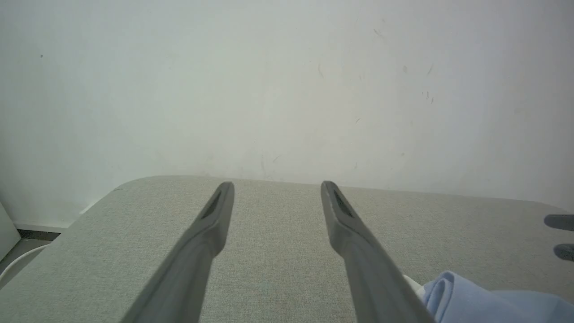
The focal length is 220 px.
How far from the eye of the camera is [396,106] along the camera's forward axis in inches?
22.17

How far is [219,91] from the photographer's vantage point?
1.791 feet

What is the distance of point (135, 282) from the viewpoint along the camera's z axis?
0.240 meters

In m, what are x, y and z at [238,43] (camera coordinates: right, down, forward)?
(-0.106, -0.257, 0.496)

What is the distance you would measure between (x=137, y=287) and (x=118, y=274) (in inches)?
1.44

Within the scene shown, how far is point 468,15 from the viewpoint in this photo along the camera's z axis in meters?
0.468

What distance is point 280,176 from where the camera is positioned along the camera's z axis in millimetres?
661

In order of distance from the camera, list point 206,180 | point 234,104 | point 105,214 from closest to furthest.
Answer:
point 105,214, point 206,180, point 234,104

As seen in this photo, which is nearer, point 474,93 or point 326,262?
point 326,262

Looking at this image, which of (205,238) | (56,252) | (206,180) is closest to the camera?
(205,238)

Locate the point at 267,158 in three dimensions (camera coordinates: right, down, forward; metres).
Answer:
(-0.052, 0.003, 0.635)

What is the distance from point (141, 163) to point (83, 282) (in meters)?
0.461

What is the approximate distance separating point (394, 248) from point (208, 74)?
51.8 cm

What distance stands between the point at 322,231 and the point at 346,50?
15.90 inches

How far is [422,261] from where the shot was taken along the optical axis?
0.951 feet

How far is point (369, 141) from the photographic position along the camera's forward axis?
60.9cm

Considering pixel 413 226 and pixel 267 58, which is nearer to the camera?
pixel 413 226

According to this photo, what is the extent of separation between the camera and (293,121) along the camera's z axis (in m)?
0.583

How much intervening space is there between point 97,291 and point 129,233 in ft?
0.300

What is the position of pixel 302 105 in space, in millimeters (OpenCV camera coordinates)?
(44, -131, 563)

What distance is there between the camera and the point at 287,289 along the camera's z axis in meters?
0.245

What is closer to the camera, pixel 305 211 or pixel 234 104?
pixel 305 211

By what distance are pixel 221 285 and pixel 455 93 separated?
2.175 ft
